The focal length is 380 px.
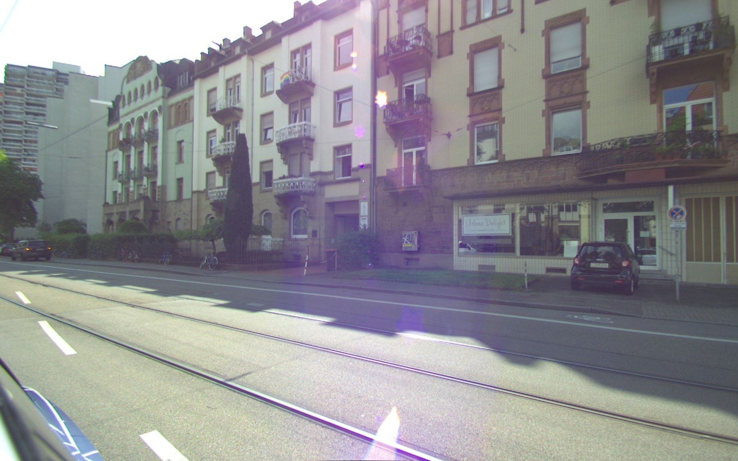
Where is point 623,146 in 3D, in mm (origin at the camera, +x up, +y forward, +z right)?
(2990, 14258, 9669)

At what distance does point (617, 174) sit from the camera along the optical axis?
48.6 ft

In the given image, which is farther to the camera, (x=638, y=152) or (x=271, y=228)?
(x=271, y=228)

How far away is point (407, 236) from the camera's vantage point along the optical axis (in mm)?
20330

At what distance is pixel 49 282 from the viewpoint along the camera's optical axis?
1512 centimetres

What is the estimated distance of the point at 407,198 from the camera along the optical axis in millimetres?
20824

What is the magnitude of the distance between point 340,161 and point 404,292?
14.1m

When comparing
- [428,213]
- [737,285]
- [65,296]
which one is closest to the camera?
[65,296]

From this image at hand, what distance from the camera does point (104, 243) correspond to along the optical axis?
30169 mm

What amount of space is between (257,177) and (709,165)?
25.4 m

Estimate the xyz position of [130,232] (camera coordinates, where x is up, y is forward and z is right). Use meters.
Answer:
(-0.24, 31.18, -18.95)

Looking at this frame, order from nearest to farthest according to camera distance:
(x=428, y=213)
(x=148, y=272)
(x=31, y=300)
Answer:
1. (x=31, y=300)
2. (x=428, y=213)
3. (x=148, y=272)

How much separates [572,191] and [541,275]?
3651 mm

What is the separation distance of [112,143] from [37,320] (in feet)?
152

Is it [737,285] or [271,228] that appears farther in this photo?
[271,228]

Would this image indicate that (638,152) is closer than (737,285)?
No

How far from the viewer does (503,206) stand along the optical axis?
722 inches

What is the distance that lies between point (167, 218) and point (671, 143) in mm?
37781

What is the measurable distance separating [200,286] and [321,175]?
12.2 m

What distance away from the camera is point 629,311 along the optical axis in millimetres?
9387

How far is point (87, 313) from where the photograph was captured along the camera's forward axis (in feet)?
26.6

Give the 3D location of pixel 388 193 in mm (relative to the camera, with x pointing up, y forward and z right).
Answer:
(1851, 20469, 1355)

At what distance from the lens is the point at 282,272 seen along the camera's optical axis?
67.0ft
